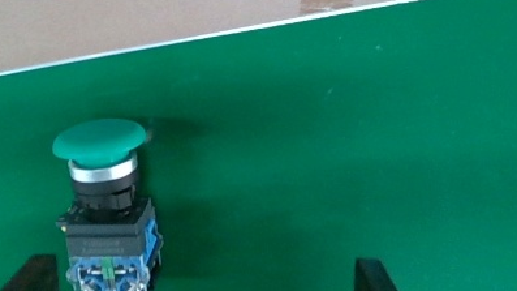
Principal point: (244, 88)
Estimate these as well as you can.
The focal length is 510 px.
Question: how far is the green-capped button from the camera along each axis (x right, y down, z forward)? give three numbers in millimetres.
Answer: (-61, 24, 215)

